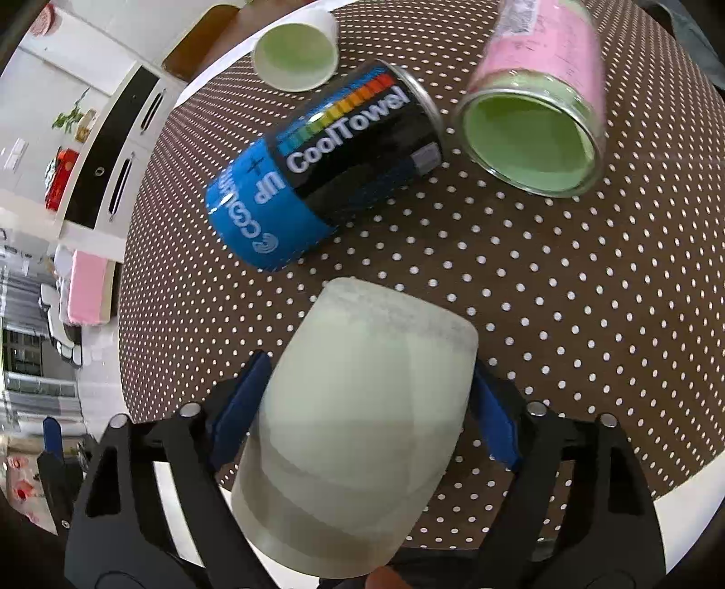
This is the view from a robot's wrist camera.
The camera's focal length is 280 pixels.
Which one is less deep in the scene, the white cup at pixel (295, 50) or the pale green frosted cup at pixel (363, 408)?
The pale green frosted cup

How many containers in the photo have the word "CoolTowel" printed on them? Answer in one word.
One

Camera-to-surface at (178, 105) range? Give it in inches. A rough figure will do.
14 inches

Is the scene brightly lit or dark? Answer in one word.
Bright

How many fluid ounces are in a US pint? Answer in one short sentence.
There are 16 US fluid ounces in a US pint.

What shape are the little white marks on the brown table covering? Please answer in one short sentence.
The little white marks are round dots.

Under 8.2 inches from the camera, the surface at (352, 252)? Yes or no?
Yes

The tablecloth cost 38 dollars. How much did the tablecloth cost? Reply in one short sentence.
The tablecloth cost 38 dollars.

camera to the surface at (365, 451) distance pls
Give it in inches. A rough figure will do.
3 inches

